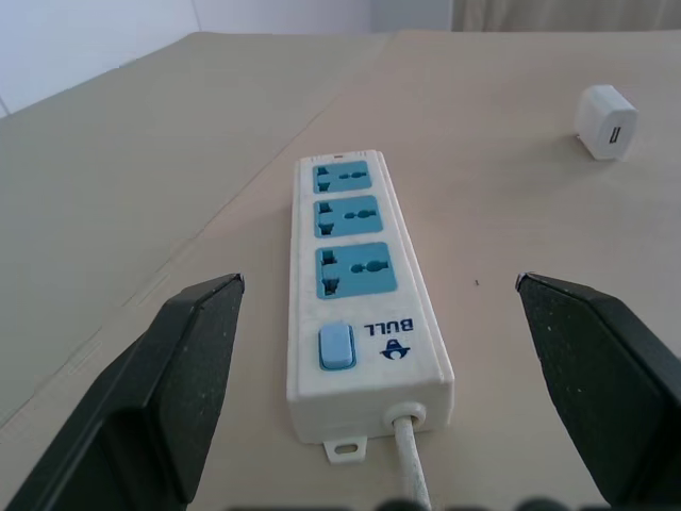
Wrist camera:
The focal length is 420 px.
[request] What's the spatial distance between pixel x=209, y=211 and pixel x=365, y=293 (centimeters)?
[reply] 17.5 cm.
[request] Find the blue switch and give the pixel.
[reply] x=336, y=346
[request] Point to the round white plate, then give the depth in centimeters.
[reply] No round white plate in this image.
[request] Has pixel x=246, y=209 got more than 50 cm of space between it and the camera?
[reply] No.
